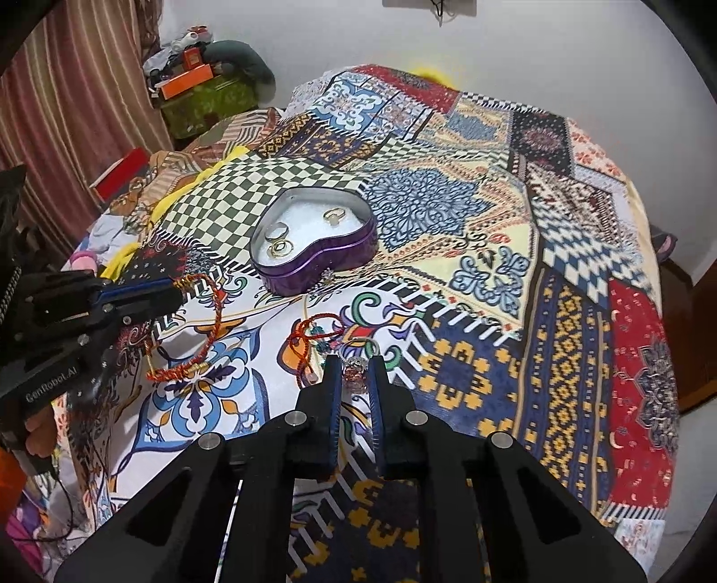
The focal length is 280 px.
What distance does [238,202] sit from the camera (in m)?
0.291

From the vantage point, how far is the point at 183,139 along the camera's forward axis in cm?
128.9

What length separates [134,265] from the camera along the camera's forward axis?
0.891 feet

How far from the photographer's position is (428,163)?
0.292 m

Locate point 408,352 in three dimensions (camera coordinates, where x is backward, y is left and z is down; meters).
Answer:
(-0.142, -0.031, 0.030)

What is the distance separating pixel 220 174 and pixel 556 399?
426mm

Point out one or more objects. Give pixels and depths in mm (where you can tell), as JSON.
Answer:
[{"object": "red-and-gold cord bracelet", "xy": [213, 328]}, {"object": "patchwork bedspread", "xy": [560, 269], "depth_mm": 169}, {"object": "small jewelled ring", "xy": [355, 372]}, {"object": "purple heart-shaped tin", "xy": [314, 274], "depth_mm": 207}, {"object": "thin red thread bracelet", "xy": [305, 337]}]

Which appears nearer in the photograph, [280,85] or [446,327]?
[446,327]

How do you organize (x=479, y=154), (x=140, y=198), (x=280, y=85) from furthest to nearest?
(x=280, y=85)
(x=140, y=198)
(x=479, y=154)

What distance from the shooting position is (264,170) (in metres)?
0.316

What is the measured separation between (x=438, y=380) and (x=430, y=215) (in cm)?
15.4

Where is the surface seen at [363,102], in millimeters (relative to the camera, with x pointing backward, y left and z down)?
(-435, -27, -371)

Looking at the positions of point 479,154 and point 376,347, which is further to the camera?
point 479,154

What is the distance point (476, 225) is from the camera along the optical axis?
0.197 metres

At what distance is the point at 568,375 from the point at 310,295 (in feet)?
0.606

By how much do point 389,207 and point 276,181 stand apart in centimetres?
15.3

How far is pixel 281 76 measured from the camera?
47.20 inches

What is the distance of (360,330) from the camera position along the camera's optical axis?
0.493ft
